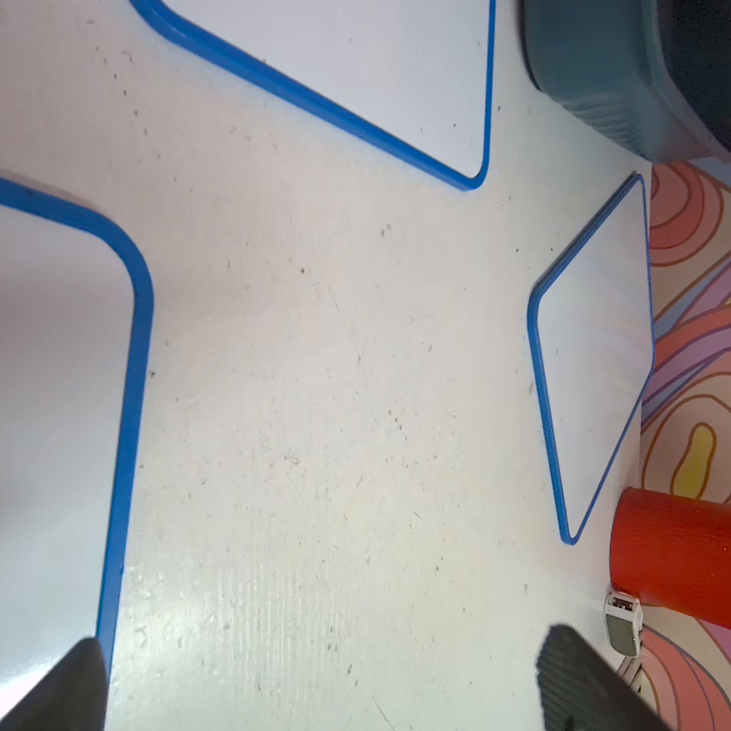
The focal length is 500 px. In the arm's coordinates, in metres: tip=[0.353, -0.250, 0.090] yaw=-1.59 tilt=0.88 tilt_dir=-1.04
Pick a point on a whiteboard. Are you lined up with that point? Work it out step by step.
Whiteboard: at (588, 309)
Spot straight below the gripper: (126, 560)
Error right in the picture: about 0.400 m
Error up in the picture: about 0.093 m
Picture right, in the arm's axes = (cos(yaw), sin(yaw)) = (cos(-1.59), sin(-1.59)) = (-0.019, -1.000)
Picture up, in the arm's axes = (-sin(yaw), cos(yaw)) = (1.000, -0.019)
Move = error right * picture right + error up * picture up = 0.400 * (-0.019, -1.000) + 0.093 * (1.000, -0.019) = (0.085, -0.402) m
Target = tip + move = (0.353, -0.250) + (0.085, -0.402) = (0.438, -0.652) m
Length of the move = sqrt(0.085^2 + (-0.402)^2) = 0.411 m
Lined up (within 0.02 m)? 0.411 >= 0.02, so no
